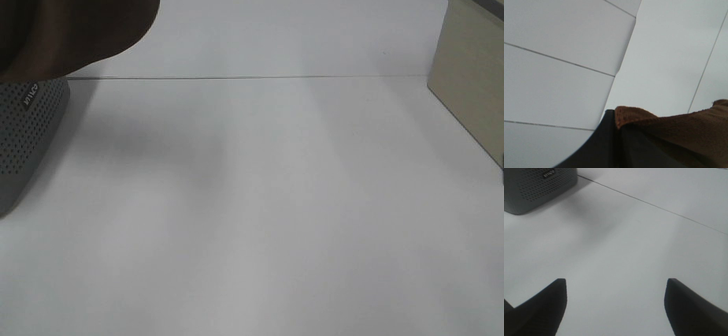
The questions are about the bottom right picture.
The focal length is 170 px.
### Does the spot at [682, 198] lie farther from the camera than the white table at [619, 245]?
Yes.

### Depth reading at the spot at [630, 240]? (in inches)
Around 16.9 in.

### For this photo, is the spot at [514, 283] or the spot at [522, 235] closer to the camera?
The spot at [514, 283].

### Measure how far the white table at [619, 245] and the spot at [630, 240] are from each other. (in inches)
Around 1.3 in.

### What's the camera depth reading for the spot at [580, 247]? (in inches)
Around 15.9 in.

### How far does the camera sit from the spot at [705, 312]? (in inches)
Around 3.0 in.

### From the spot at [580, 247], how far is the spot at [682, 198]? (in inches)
Around 15.0 in.

